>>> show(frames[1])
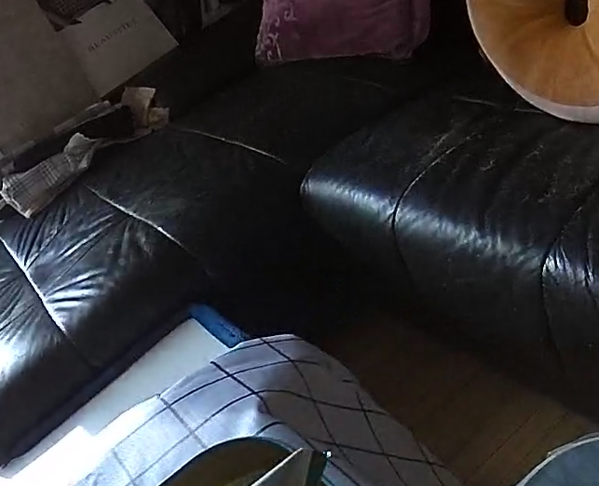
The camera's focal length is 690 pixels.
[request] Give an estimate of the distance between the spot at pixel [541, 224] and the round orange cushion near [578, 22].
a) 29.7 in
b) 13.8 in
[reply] b)
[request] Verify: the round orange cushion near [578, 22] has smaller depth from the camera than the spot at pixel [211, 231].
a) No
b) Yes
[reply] b)
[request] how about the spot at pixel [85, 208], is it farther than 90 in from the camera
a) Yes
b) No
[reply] b)
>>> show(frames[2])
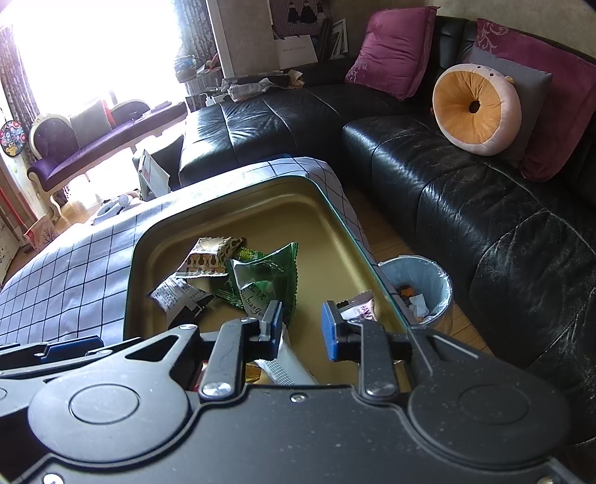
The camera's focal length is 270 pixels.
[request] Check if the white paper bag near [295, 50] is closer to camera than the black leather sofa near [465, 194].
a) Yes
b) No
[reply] b)
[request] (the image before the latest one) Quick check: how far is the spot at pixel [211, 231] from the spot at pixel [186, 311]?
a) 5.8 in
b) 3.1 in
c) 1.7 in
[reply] a)
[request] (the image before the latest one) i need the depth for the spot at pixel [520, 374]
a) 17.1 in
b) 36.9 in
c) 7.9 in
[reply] b)
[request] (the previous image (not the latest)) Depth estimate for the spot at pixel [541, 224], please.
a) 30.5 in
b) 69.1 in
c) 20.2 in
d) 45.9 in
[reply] a)
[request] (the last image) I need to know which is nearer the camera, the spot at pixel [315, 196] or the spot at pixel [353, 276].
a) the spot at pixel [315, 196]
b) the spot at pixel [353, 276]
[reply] b)
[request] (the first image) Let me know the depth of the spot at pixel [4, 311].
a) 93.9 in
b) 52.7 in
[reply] b)
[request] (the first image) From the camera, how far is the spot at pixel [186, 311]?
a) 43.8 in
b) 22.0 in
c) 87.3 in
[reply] a)
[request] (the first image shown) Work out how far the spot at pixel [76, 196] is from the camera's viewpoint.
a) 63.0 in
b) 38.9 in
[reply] a)
